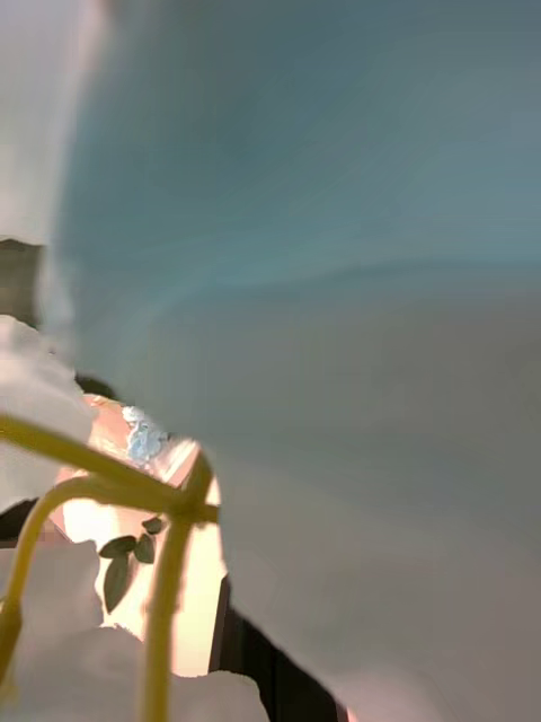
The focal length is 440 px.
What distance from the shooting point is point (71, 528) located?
830 mm

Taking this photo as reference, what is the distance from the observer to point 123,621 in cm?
56.6

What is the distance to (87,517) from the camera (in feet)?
2.663
